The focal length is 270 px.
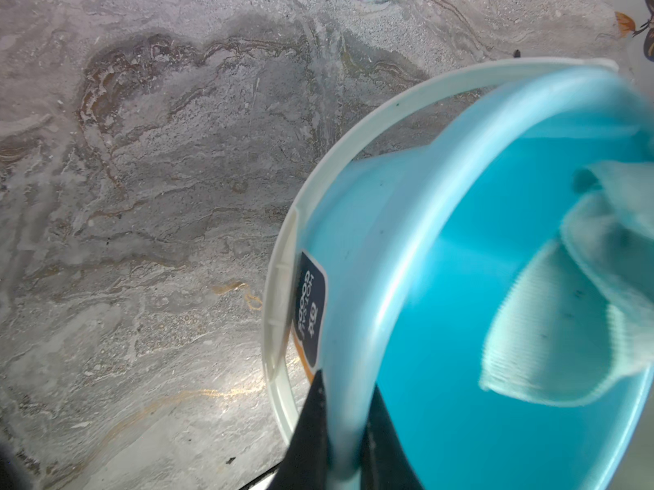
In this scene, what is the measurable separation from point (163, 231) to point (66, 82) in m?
0.131

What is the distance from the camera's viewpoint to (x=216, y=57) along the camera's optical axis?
259mm

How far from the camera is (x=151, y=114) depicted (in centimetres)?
24.6

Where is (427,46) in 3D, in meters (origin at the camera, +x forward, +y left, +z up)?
(0.318, -0.123, 0.227)

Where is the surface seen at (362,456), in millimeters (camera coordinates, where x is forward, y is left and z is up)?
(66, -9, -47)

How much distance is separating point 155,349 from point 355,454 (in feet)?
0.779

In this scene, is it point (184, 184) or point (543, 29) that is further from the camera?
point (543, 29)

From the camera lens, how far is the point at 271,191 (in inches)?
10.55

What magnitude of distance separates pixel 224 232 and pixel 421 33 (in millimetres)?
315

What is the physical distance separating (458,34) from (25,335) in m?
0.517

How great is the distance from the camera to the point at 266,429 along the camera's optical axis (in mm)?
261

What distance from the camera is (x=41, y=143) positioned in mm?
229

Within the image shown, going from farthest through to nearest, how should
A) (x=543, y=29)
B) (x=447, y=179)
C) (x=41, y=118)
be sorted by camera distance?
(x=543, y=29), (x=41, y=118), (x=447, y=179)

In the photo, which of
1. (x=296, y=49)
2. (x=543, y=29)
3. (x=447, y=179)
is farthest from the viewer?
(x=543, y=29)

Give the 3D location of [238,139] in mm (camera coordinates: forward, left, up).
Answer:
(262, 83, 94)

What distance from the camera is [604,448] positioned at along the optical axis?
14.4cm

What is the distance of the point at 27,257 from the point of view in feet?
0.749

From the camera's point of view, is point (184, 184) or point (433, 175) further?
point (184, 184)

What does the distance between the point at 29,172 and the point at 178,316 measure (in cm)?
15.1

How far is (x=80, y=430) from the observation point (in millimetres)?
236

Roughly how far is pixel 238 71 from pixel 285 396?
0.865 feet

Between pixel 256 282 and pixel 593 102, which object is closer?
pixel 593 102

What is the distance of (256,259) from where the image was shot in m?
0.264
